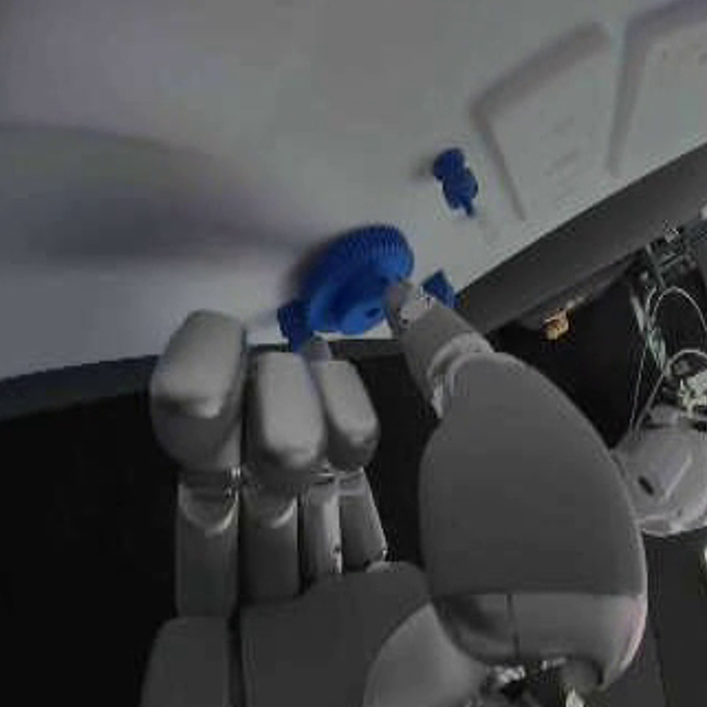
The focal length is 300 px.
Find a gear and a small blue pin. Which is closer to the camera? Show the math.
Gear: at (353, 280), depth ≈ 13.1 cm
Small blue pin: at (452, 179), depth ≈ 9.8 cm
Comparison: 9.8 < 13.1
Closer to the camera: small blue pin
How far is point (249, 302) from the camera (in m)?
0.133
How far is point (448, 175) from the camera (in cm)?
9.8
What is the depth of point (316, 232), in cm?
11.1
